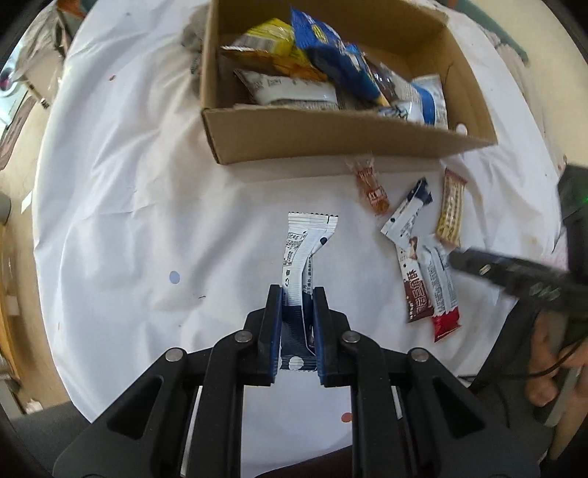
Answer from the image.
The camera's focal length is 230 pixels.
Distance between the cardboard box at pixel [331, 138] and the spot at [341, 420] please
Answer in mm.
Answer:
241 millimetres.
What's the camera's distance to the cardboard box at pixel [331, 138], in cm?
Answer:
15.6 centimetres.
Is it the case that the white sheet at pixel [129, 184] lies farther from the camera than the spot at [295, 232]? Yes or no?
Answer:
Yes.
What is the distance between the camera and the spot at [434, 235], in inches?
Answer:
8.1 inches.
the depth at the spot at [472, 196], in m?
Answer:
0.226 metres.
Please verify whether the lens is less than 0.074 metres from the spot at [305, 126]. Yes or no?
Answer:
No.
